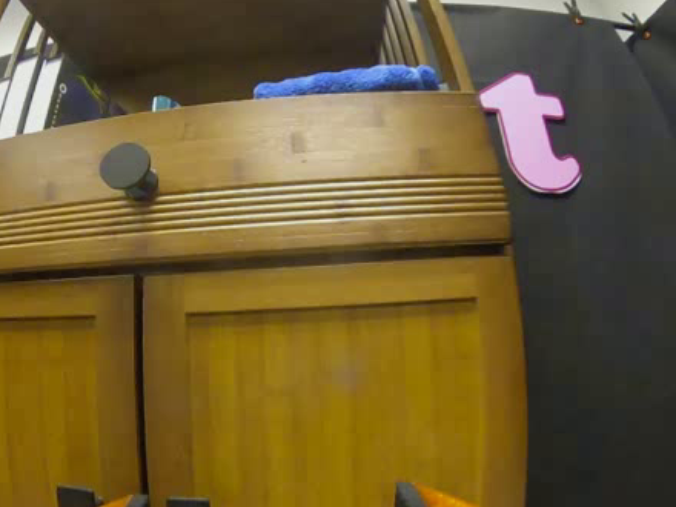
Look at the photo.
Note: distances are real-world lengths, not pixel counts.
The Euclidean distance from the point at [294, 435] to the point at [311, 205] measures 19.5 cm.
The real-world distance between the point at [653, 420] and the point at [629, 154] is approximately 66.7 cm.
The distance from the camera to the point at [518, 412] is 33.2 cm.
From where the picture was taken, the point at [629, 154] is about 100.3 cm away.
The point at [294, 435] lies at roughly 33.2 cm from the camera.
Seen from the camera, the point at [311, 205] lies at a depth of 37.3 cm.
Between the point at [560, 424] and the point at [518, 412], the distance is 64.9 cm.
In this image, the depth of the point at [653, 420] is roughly 84.3 cm.
